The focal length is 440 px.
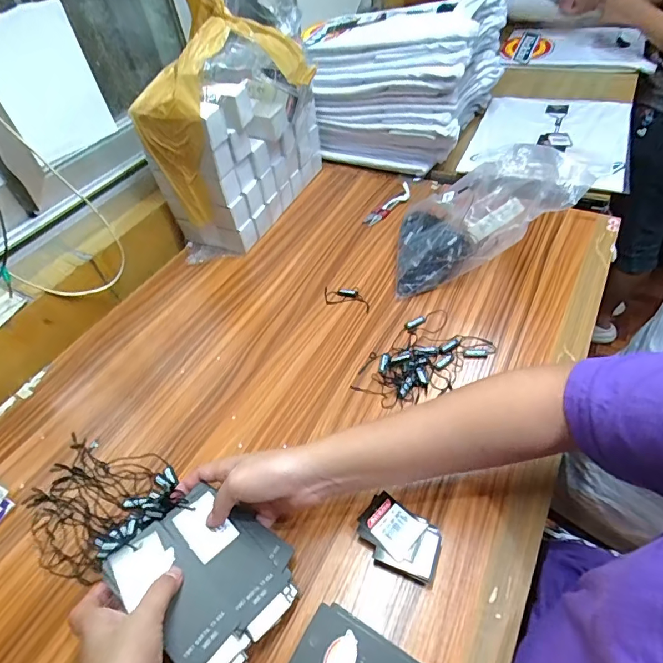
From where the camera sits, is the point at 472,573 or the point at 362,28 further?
the point at 362,28

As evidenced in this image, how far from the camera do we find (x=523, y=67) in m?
1.019

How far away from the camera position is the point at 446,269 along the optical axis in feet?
1.958

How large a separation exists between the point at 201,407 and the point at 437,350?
290 mm

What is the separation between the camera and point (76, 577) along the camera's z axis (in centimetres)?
41.4

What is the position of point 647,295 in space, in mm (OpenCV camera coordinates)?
(1236, -142, 1687)

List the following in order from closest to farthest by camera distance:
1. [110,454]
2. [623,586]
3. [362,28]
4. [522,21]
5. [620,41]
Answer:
[623,586], [110,454], [362,28], [620,41], [522,21]

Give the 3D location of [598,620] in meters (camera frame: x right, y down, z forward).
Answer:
(0.159, 0.172, 0.261)

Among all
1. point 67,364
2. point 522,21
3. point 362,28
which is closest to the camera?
point 67,364

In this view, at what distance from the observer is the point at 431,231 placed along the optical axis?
614 mm

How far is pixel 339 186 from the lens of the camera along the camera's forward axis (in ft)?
2.705

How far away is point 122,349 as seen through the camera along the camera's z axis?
59.9 cm

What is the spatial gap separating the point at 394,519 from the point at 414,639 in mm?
89

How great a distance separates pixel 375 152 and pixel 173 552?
70.9 centimetres

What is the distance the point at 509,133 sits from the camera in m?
0.884

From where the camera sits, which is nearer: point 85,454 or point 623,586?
point 623,586

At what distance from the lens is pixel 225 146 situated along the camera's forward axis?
0.598 metres

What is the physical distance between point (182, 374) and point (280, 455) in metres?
0.242

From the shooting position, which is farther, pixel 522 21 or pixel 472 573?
pixel 522 21

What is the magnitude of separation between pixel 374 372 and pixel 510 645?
0.919 ft

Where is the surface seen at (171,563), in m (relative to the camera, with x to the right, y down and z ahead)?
(-0.129, 0.188, 0.364)

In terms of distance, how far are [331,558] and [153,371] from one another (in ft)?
1.044

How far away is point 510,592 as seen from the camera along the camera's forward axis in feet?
1.209
